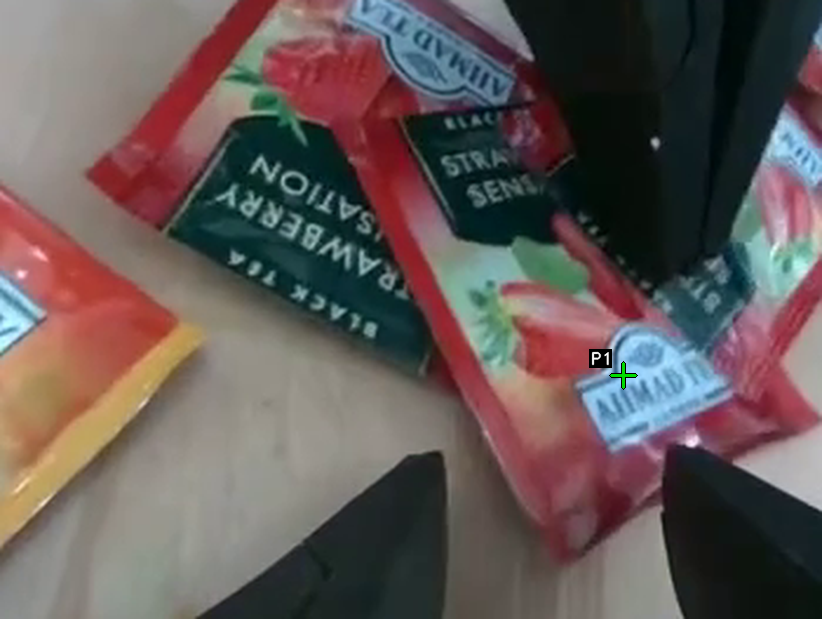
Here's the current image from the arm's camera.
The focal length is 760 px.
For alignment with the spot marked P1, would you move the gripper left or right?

right

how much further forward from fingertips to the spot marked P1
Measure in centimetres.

roughly 1.5cm

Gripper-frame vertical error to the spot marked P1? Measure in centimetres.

up 0.8cm

